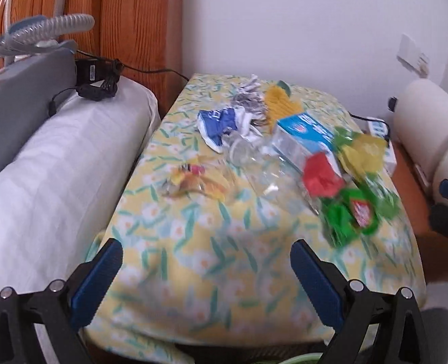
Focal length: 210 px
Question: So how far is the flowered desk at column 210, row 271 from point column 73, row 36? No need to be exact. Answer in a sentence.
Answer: The distance from the flowered desk at column 210, row 271 to point column 73, row 36 is 45 cm.

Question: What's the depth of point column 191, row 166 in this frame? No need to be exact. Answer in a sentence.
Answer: The estimated depth of point column 191, row 166 from the camera is 19 cm.

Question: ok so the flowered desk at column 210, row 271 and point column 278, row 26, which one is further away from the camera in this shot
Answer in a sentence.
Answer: Of the flowered desk at column 210, row 271 and point column 278, row 26, the more distant from the viewpoint is point column 278, row 26.

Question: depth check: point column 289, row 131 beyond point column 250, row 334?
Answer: yes

